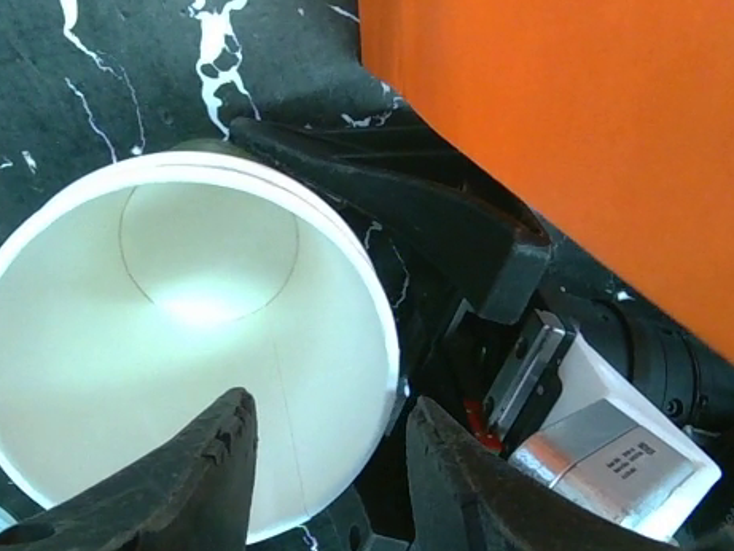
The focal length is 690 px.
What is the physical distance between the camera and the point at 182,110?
24.3 centimetres

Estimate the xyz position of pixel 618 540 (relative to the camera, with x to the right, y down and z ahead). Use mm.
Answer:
(26, 28, 71)

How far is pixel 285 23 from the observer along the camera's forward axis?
0.239 meters

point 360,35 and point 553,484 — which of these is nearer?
point 553,484

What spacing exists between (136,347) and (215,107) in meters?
0.099

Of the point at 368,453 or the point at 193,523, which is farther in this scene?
the point at 368,453

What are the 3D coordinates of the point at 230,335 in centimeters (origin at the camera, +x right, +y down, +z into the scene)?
(-4.0, 1.7, 19.8)

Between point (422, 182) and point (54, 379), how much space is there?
107 millimetres

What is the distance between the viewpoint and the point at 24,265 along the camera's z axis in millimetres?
139

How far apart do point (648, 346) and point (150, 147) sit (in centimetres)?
18.0

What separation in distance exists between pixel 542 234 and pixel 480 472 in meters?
0.079

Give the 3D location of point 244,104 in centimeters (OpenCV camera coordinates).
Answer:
(-4.3, -6.0, 24.6)

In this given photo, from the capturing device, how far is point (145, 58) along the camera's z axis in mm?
235

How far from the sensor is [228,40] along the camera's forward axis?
0.238 meters

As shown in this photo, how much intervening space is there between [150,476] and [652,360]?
16.9 centimetres

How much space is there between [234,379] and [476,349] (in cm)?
7.6

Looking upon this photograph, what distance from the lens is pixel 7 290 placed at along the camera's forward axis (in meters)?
0.140

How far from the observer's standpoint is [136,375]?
18.3 cm

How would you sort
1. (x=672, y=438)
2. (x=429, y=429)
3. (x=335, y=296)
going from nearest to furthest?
(x=429, y=429) < (x=672, y=438) < (x=335, y=296)

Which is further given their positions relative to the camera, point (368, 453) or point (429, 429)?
point (368, 453)

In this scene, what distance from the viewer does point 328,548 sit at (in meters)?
0.318

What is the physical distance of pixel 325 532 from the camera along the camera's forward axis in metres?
0.315

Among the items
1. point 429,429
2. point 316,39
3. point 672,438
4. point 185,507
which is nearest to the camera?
point 185,507
